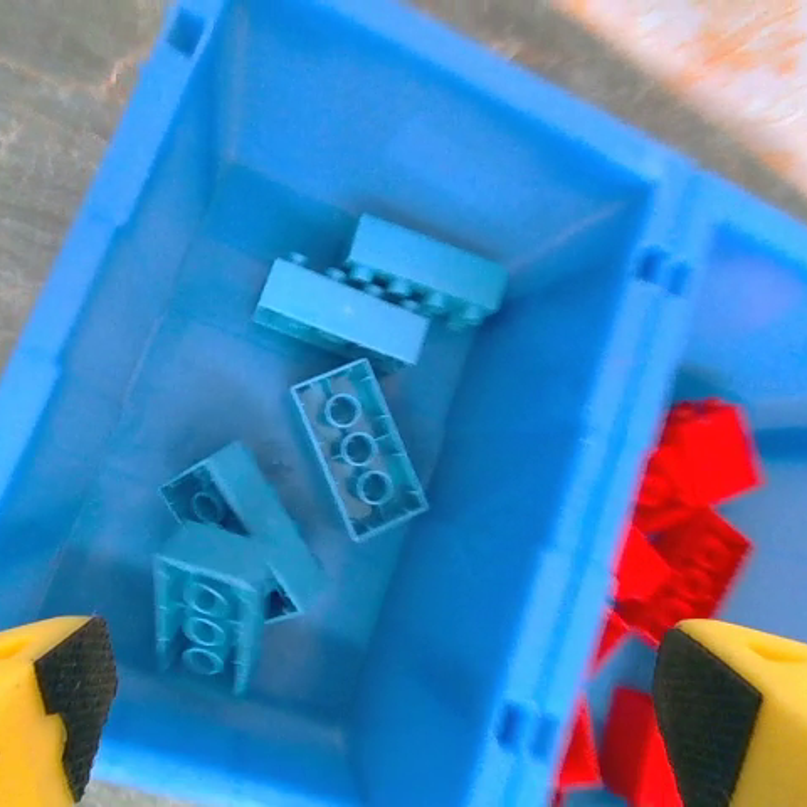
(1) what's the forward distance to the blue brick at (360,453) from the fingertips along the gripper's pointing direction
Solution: 0.157 m ahead.
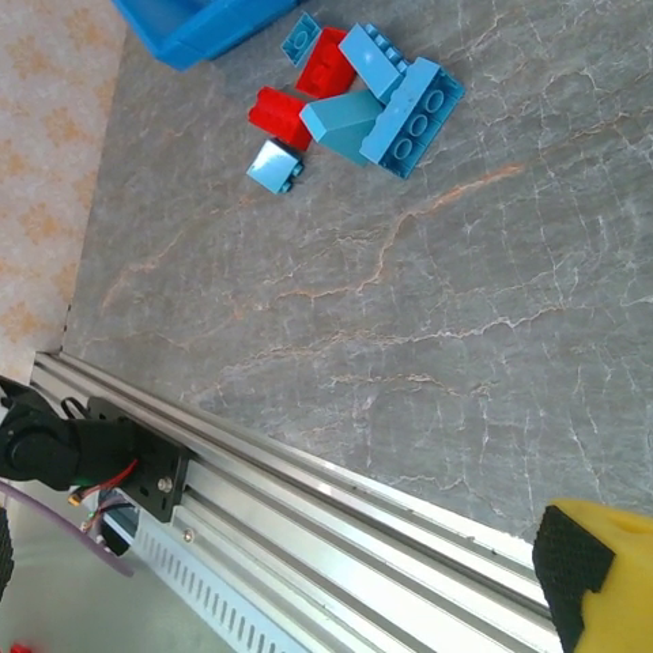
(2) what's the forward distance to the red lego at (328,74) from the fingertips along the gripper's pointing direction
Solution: 0.351 m ahead.
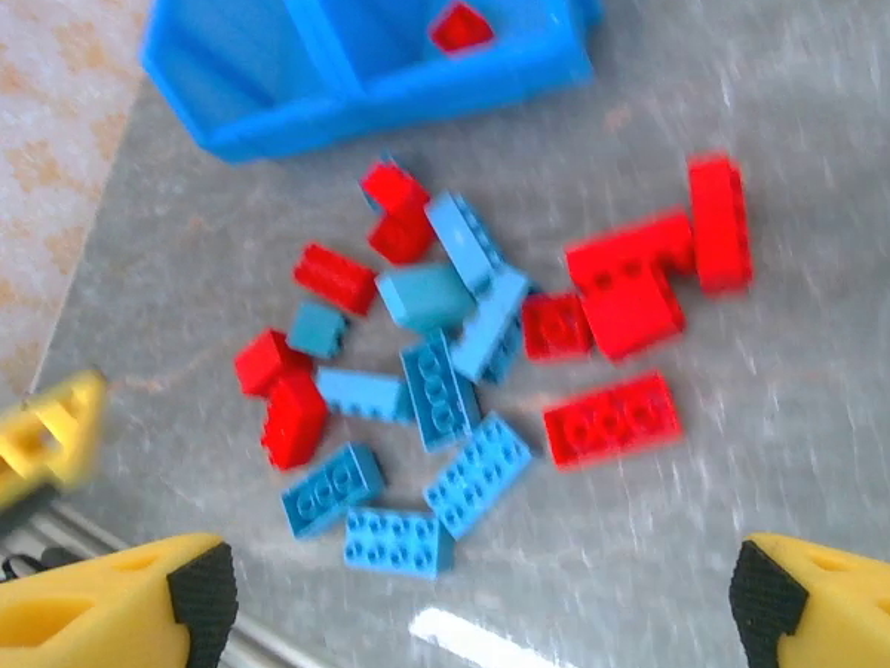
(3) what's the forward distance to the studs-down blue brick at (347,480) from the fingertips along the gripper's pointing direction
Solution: 0.215 m ahead.
